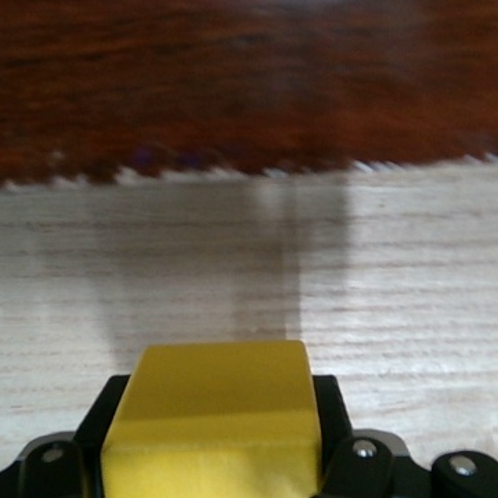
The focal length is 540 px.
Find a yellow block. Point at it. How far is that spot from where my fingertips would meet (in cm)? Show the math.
Where the fingertips would meet: at (222, 400), depth ≈ 16.4 cm
Yellow block: at (209, 439), depth ≈ 11.8 cm
Forward = object depth - fingertip depth = 11.8 - 16.4 = -4.6 cm
Right of the fingertips ≈ 0.0 cm
Down from the fingertips ≈ -0.8 cm
Straight-line distance = √(forward² + right² + down²) = √((-4.6)² + 0.0² + (-0.8)²) = 4.7 cm
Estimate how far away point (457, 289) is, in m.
0.184
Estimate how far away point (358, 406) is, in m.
0.192
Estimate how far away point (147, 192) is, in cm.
17.4
